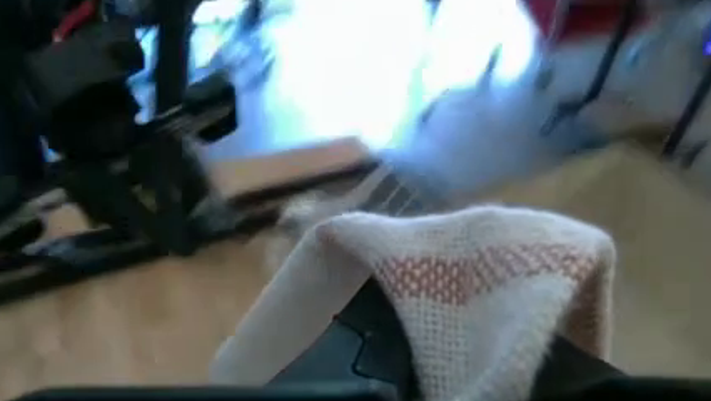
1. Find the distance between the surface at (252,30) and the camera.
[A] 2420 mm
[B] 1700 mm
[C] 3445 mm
C
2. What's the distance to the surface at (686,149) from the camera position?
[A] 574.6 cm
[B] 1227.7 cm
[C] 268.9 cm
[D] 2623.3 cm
C
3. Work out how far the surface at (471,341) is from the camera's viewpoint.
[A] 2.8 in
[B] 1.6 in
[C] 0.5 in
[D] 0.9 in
A
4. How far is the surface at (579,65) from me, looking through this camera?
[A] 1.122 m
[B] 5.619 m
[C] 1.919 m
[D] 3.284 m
D
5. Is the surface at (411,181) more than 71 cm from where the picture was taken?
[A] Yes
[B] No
A
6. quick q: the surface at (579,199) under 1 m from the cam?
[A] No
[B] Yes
B
